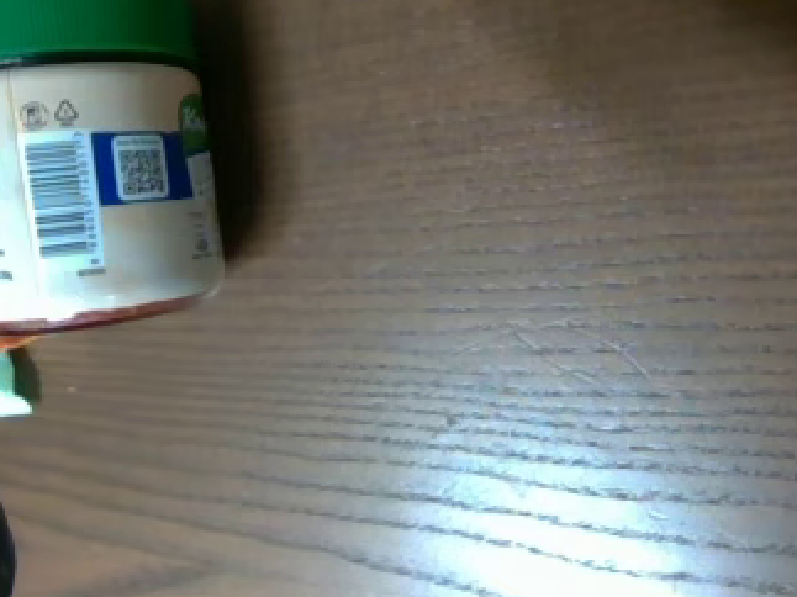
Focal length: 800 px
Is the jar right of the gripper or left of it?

left

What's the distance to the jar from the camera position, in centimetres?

about 18.0 cm

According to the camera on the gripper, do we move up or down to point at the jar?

up

